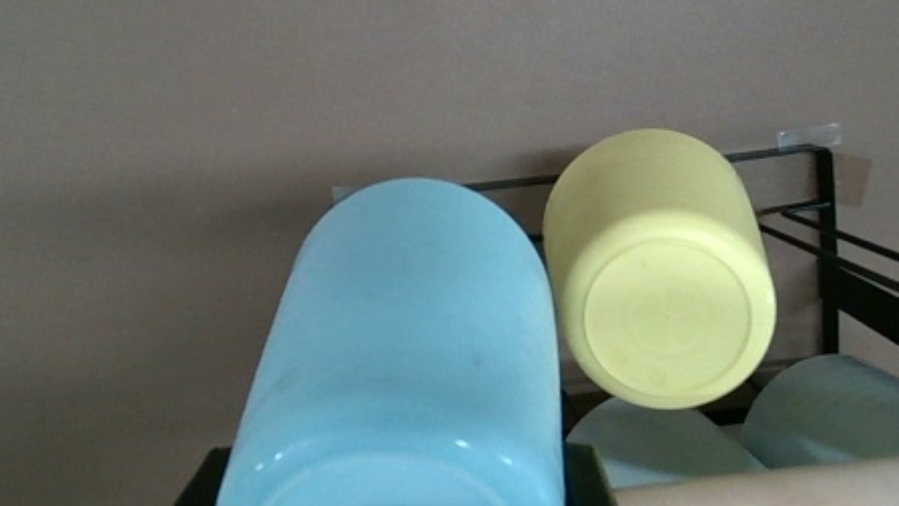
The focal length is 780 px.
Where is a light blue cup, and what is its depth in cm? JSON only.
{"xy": [392, 502], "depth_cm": 11.8}
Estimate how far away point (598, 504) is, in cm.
13.1
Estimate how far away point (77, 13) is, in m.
0.337
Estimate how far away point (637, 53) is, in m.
0.354
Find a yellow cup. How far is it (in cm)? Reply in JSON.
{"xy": [655, 247], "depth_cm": 20.2}
